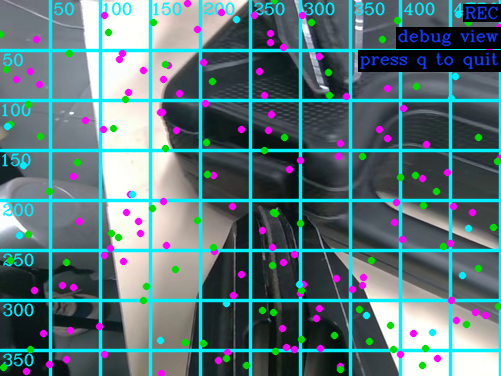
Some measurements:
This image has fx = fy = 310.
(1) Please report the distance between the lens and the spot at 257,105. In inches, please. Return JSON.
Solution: {"answer_in": 3.2}
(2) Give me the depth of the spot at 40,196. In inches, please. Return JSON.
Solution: {"answer_in": 11.3}
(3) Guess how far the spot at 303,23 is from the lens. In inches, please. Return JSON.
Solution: {"answer_in": 3.0}
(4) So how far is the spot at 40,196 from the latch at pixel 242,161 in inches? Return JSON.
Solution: {"answer_in": 11.1}
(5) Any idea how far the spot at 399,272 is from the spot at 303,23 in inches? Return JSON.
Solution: {"answer_in": 2.9}
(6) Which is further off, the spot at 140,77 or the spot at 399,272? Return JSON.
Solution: {"answer": "spot at 140,77"}
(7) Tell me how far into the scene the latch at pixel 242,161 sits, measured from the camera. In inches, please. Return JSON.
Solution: {"answer_in": 3.4}
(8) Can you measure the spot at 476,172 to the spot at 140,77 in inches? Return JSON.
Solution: {"answer_in": 7.2}
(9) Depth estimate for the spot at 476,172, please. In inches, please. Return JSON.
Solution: {"answer_in": 3.7}
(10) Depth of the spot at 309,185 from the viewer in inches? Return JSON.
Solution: {"answer_in": 3.1}
